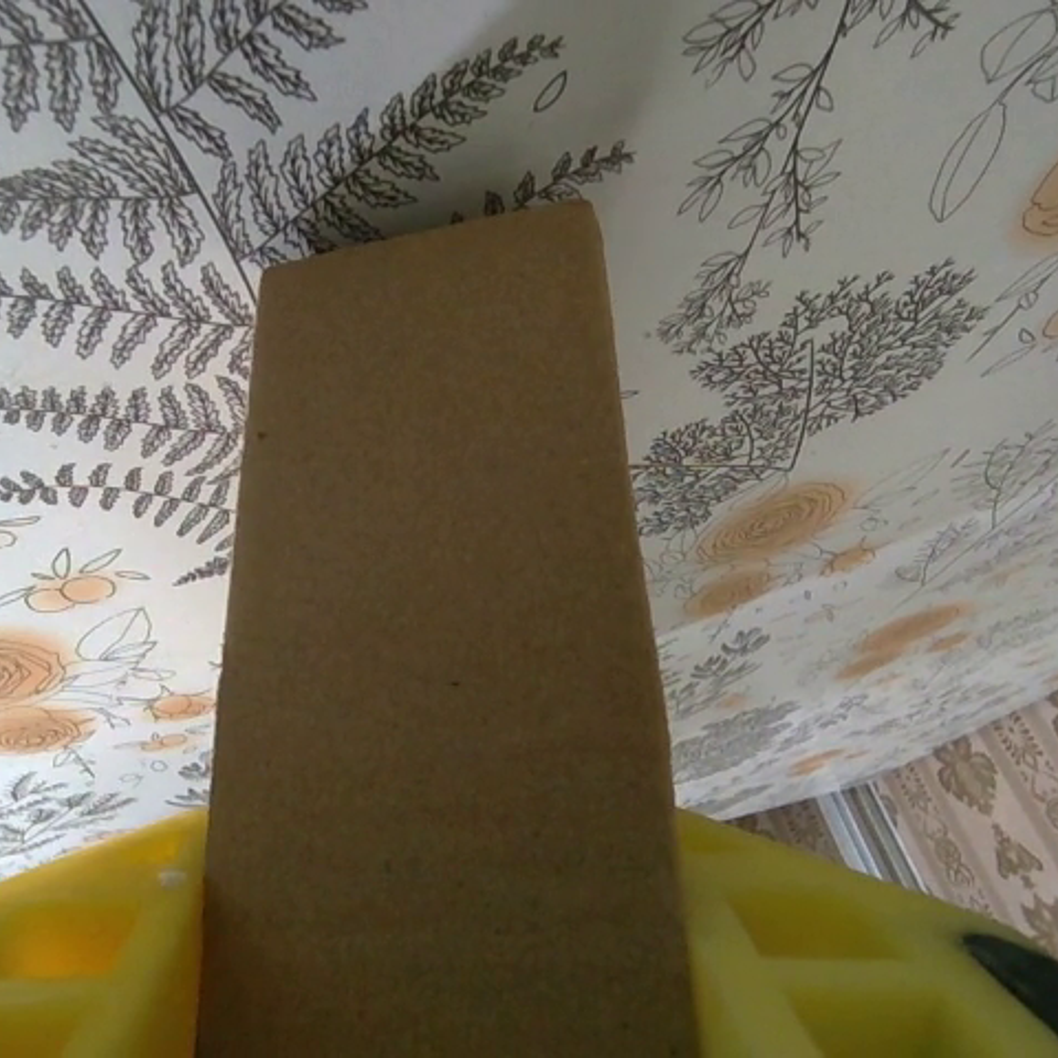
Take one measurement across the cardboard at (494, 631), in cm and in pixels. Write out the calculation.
Physical size ≈ 3.9 cm
Opposite edges: (228, 631), (649, 631)
Size in pixels = 649 - 228 = 421 px
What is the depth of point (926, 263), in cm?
14.2
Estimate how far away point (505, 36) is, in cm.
9.1
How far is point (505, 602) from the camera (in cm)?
7.8
